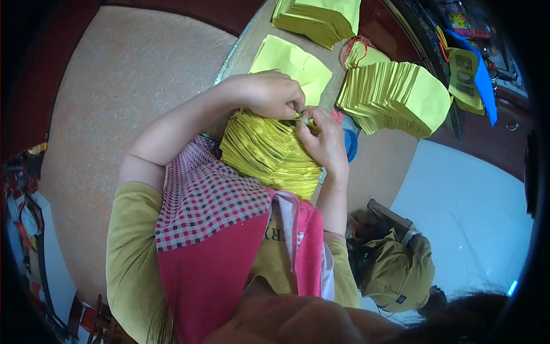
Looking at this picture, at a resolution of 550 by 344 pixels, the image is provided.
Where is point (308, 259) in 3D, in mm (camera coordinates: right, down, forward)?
(55, 122, 225)

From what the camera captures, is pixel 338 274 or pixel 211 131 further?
pixel 211 131

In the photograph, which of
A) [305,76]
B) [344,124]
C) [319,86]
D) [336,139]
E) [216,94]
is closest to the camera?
[216,94]

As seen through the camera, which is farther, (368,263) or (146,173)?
(368,263)

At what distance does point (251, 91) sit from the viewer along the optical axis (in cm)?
20.2

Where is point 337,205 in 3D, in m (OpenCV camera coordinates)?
(0.141, 0.067, 0.344)

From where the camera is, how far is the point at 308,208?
0.984 ft

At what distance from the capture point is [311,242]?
9.62 inches

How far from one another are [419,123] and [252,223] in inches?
16.45

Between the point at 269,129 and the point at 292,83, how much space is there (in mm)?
99

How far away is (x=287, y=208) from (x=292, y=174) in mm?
74

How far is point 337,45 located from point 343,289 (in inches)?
23.78

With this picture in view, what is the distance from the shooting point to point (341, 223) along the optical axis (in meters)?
0.368

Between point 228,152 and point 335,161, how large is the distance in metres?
0.188

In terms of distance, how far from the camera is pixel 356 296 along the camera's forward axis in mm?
202

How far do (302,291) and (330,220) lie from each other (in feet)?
0.657

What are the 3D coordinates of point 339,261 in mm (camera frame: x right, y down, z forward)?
(123, 155, 266)

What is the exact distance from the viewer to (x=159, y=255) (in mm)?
141

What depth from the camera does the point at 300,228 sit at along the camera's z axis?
0.272 metres

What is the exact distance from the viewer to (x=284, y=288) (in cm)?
18.8

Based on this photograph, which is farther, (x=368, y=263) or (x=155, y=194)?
(x=368, y=263)

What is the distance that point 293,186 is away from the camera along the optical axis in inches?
14.11

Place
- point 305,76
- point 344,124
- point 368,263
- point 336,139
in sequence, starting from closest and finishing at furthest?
1. point 336,139
2. point 305,76
3. point 344,124
4. point 368,263
